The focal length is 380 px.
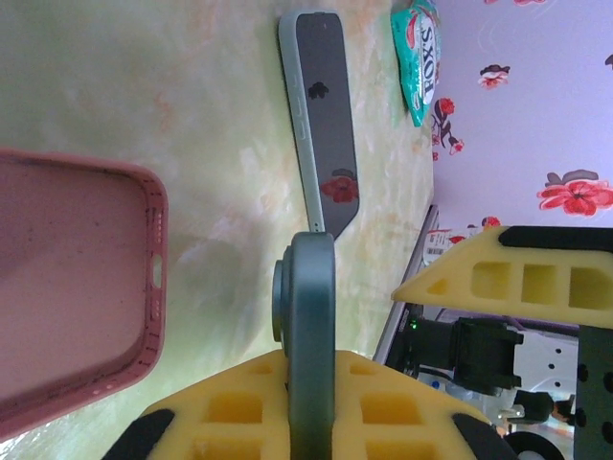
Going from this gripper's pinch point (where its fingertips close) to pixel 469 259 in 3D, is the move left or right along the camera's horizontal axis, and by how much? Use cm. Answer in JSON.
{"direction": "right", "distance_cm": 4.6}

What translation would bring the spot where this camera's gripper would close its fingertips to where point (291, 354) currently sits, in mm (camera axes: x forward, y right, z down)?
(-35, -3, -10)

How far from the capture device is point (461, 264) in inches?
4.30

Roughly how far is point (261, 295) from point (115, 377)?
0.094 meters

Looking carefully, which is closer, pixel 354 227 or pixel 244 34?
pixel 244 34

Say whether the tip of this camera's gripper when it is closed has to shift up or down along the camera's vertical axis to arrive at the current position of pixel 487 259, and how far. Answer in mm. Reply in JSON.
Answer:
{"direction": "up", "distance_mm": 21}

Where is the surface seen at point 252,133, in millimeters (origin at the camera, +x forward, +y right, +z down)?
(194, -28, -50)

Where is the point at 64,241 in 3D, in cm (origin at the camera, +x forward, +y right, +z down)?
(11.2, -7.3, 0.3)

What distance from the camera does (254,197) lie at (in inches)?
7.85

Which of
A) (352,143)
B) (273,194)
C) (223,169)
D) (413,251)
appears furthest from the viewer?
(413,251)

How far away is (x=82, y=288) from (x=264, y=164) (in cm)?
11.5

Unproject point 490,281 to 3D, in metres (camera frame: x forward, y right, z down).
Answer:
(0.109, 0.054, 0.015)

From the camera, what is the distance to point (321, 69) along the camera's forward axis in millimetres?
233

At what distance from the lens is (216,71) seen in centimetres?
16.8

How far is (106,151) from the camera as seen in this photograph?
124mm

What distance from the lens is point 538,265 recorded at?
0.101 meters

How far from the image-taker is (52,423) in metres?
0.113

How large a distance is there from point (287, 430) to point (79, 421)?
101mm

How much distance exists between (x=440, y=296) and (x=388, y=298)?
0.361 metres

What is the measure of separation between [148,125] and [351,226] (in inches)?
8.70

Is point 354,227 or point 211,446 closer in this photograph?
point 211,446

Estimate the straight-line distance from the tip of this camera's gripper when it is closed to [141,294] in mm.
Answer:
75

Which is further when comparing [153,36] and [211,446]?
[153,36]

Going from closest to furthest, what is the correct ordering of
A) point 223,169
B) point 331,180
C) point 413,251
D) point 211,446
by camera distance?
1. point 211,446
2. point 223,169
3. point 331,180
4. point 413,251

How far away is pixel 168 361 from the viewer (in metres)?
0.153

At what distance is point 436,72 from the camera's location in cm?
47.8

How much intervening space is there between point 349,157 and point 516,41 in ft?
1.503
